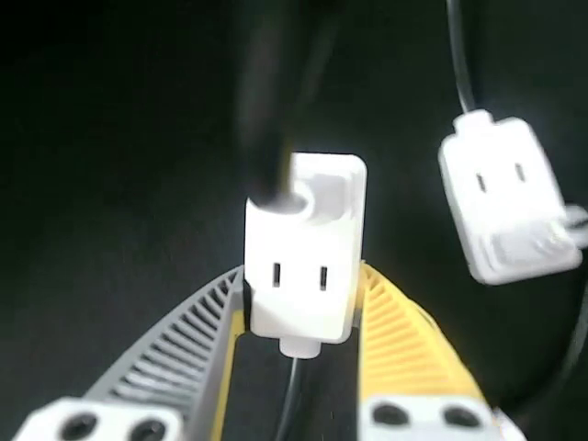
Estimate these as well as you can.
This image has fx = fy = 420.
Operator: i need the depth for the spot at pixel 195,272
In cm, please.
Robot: The spot at pixel 195,272 has a depth from the camera of 17.2 centimetres.
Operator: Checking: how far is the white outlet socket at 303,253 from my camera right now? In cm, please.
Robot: Seen from the camera, the white outlet socket at 303,253 lies at a depth of 11.2 centimetres.
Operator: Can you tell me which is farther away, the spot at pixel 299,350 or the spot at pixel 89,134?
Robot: Of the spot at pixel 299,350 and the spot at pixel 89,134, the one farther from the camera is the spot at pixel 89,134.
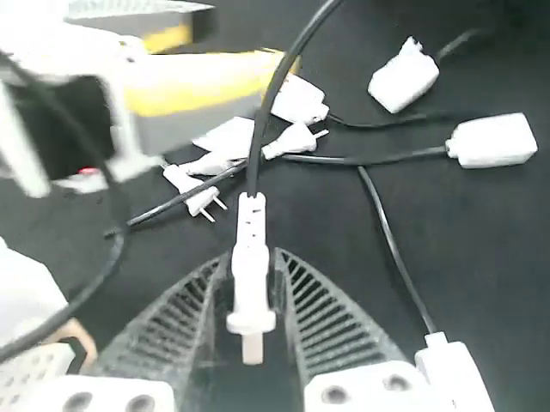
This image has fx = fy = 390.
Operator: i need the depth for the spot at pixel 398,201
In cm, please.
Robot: The spot at pixel 398,201 has a depth from the camera of 28.1 centimetres.
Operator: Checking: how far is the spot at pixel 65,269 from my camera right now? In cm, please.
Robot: Seen from the camera, the spot at pixel 65,269 lies at a depth of 26.2 centimetres.
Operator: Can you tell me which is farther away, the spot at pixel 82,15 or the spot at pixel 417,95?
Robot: Of the spot at pixel 82,15 and the spot at pixel 417,95, the one farther from the camera is the spot at pixel 417,95.
